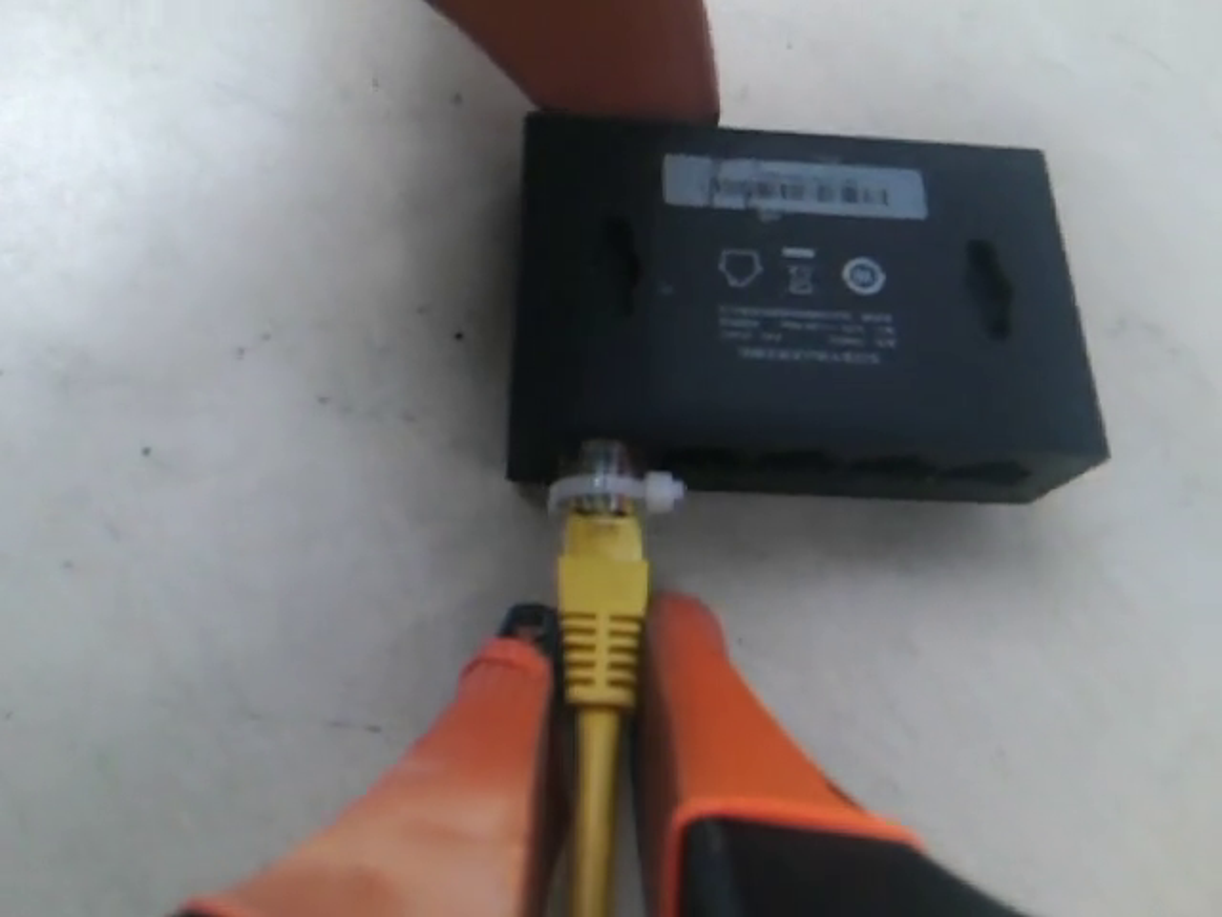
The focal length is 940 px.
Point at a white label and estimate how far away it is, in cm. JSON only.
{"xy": [829, 190], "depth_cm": 13.6}
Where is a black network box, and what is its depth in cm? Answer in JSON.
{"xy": [787, 314], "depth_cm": 12.6}
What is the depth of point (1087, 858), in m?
0.138
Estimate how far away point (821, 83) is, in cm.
18.3
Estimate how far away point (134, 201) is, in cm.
15.1
